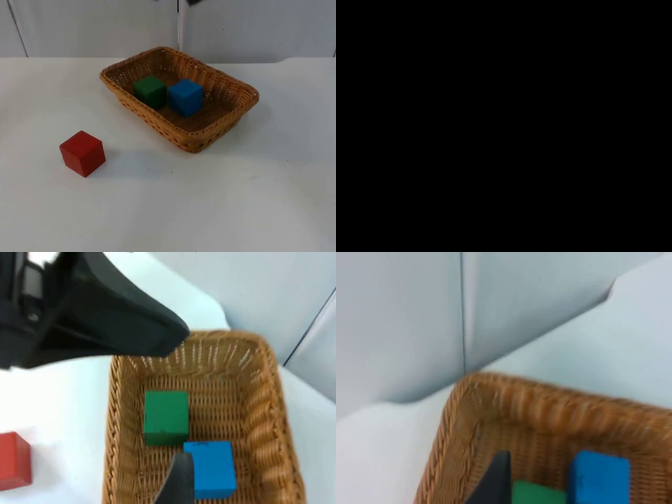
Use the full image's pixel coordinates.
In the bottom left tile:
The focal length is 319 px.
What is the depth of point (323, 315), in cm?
39.0
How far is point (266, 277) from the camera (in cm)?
41.1
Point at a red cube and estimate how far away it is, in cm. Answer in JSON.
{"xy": [13, 460], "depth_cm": 33.7}
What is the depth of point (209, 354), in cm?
41.4
